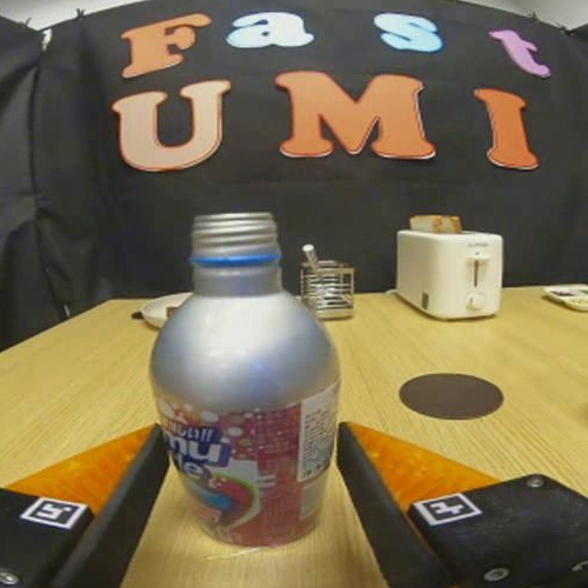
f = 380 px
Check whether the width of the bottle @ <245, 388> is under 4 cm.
no
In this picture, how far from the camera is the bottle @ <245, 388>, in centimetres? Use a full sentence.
Along the camera's viewing axis, the bottle @ <245, 388> is 11.8 cm out.
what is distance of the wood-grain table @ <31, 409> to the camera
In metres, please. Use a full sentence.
The wood-grain table @ <31, 409> lies at roughly 0.321 m from the camera.
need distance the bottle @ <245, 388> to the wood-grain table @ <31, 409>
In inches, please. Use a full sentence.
distance from the bottle @ <245, 388> to the wood-grain table @ <31, 409> is roughly 11.9 in
